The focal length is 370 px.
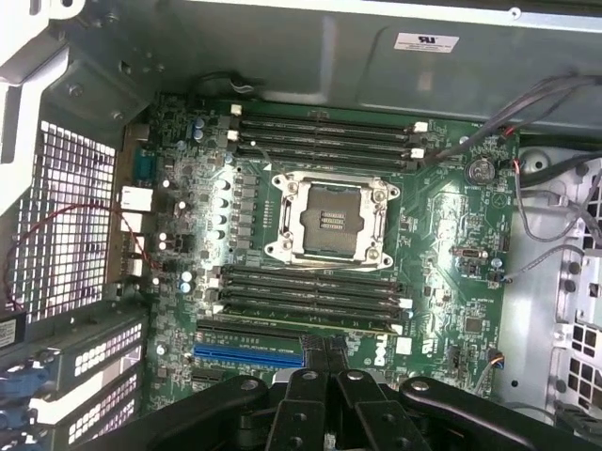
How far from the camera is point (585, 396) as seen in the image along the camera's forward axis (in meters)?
0.285

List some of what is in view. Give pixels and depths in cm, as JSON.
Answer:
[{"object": "green strip", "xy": [302, 326], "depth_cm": 30.0}, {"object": "motherboard", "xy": [442, 282], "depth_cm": 29.7}, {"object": "empty processor socket", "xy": [328, 220], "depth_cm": 29.7}]

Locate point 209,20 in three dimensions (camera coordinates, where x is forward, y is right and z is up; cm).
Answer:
(18.9, -4.7, 10.8)

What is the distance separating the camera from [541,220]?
0.309m

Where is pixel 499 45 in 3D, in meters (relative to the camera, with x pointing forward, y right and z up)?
(0.185, 0.101, 0.093)

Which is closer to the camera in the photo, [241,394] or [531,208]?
[241,394]

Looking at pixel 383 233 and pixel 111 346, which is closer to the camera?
pixel 111 346

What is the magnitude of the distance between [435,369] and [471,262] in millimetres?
91

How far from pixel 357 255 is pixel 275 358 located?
10.5 centimetres

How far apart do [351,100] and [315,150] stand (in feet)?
0.156

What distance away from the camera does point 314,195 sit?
0.977 feet

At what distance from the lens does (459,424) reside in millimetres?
89

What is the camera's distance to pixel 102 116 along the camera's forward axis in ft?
0.750

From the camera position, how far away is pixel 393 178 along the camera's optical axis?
298 mm

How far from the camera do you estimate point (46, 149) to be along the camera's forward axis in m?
0.199

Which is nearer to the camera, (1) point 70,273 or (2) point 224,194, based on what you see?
(1) point 70,273

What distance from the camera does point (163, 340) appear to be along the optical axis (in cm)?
30.6

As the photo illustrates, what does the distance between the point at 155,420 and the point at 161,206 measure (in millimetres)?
235
